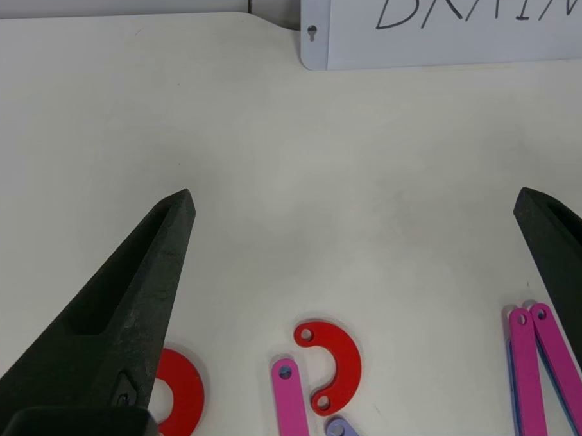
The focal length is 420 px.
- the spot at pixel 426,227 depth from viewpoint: 35.2 cm
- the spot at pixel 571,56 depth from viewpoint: 42.0 cm
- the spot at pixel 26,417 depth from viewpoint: 6.1 cm
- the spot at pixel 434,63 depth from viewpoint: 40.1 cm
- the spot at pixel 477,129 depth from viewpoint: 38.6 cm
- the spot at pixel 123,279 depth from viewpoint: 9.1 cm
